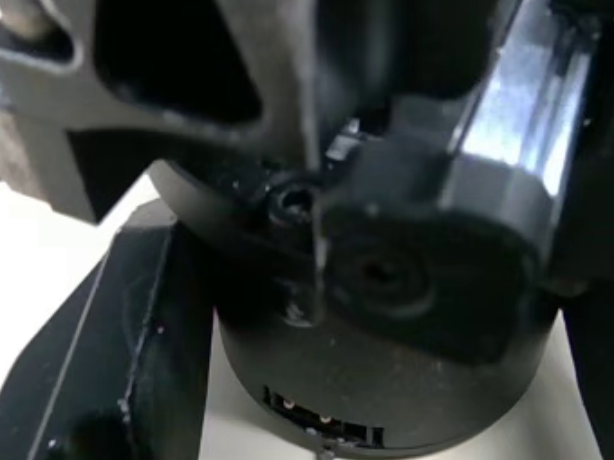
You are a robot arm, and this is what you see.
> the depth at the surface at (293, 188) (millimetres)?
65 millimetres
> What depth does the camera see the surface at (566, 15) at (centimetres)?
5.6 centimetres
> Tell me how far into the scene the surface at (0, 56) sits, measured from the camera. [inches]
2.2 inches
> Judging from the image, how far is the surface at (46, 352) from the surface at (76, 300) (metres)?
0.006 metres
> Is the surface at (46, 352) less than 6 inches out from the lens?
yep
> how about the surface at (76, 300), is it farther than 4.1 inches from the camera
nope
